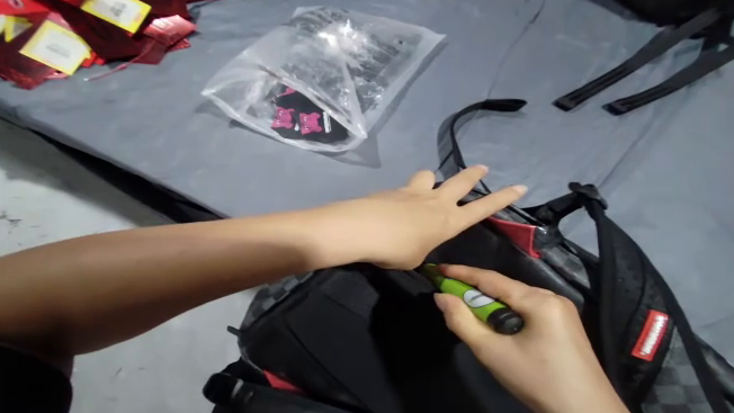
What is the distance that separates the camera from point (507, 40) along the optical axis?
1.992 ft

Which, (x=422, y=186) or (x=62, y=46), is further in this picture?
(x=62, y=46)

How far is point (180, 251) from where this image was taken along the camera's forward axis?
0.178m

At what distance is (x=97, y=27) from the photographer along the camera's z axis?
0.541 m

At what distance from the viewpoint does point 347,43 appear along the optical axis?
0.497 meters

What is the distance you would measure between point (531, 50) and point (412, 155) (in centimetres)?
33.9

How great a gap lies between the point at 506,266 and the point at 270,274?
0.203 metres

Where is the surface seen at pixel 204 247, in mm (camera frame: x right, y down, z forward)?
(-85, 29, 181)

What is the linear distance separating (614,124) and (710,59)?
25.9 centimetres

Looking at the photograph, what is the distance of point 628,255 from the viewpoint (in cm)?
28.2

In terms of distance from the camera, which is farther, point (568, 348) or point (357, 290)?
point (357, 290)

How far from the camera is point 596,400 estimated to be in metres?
0.188

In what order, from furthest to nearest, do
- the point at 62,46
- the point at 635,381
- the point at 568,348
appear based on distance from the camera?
1. the point at 62,46
2. the point at 635,381
3. the point at 568,348

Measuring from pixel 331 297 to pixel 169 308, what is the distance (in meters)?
0.151

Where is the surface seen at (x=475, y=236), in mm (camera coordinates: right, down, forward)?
(91, 34, 303)

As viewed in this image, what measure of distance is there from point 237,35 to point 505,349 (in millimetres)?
703

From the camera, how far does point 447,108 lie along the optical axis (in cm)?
51.9

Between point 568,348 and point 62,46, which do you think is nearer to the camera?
point 568,348

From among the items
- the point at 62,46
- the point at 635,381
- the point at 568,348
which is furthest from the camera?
the point at 62,46

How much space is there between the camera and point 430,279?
0.283 m

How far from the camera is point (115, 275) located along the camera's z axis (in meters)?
0.168

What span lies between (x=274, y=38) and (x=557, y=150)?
0.413m

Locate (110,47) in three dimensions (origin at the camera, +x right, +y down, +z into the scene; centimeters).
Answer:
(-40.4, -33.0, 55.1)
